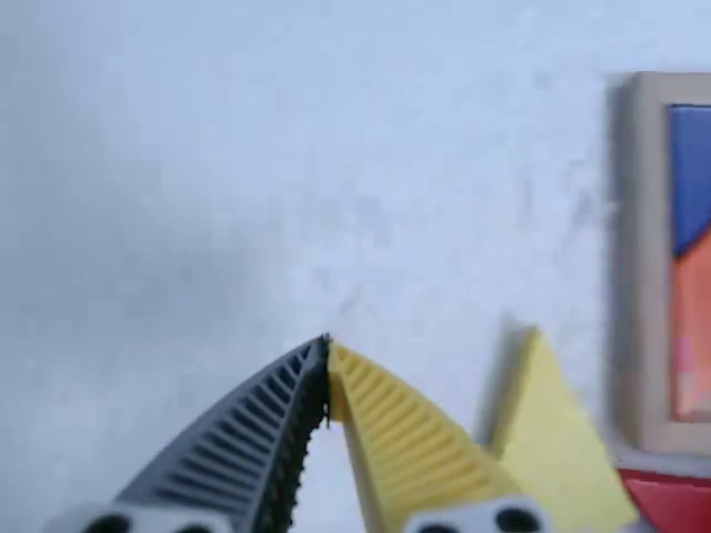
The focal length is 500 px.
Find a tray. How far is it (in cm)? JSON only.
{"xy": [643, 254], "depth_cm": 16.3}
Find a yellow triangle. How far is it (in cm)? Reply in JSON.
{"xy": [551, 444], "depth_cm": 16.0}
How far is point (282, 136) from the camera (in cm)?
16.2
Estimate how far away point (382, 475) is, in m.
0.086
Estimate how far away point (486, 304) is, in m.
0.162
